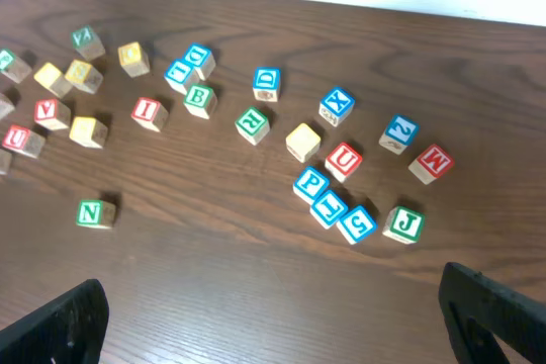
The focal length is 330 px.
How far are the pincers' tips from the green block located at 252,120?
~0.320 m
What's the approach distance from the fingertips to the blue block located at 312,182?
~0.263 m
gripper has to go right for the blue block located at 312,182? Write 1 for yes and 0 for no.
1
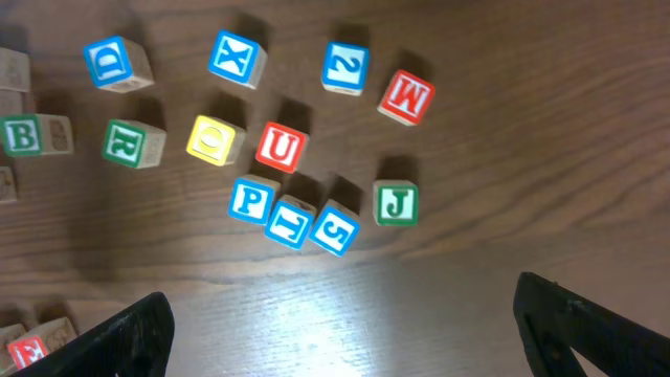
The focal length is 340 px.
How far are the pincers' tips from the green cube located at 396,193?
~0.166 m
What's the approach distance from the fingertips to the blue block located at 336,229?
~0.148 m
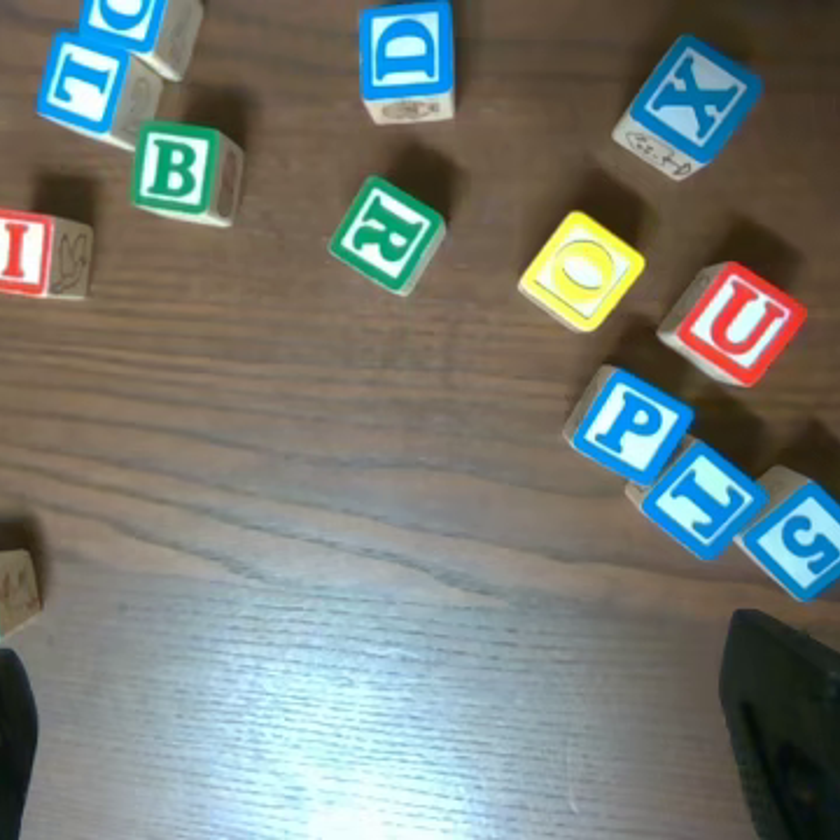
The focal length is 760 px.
How far are the pincers' tips from the yellow block located at 584,269?
~0.189 m
What's the approach distance from the fingertips to the green block located at 393,229?
~0.187 m
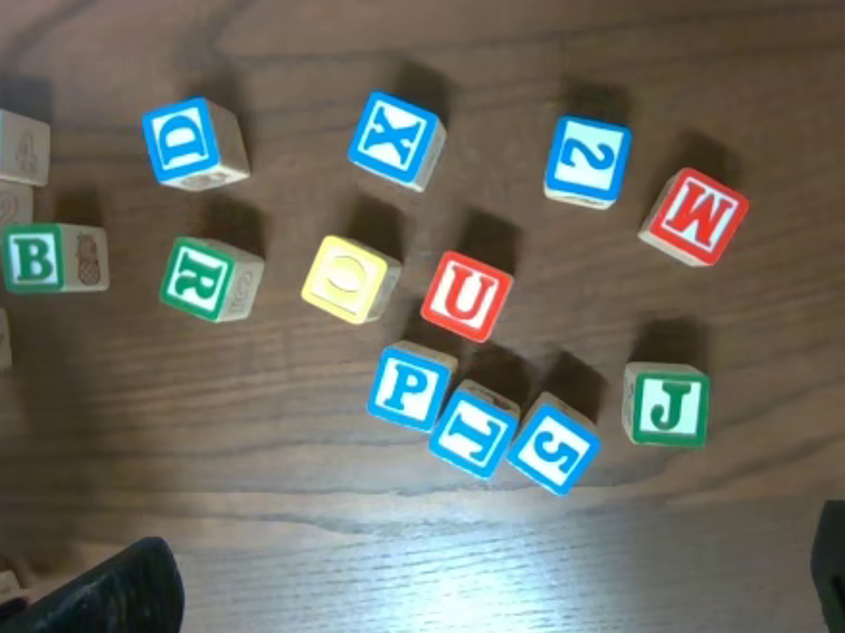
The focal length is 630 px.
How far are the pincers' tips from the blue cube located at 401,133?
~0.204 m
What's the approach distance from the fingertips to the yellow block located at 355,272?
~0.181 m
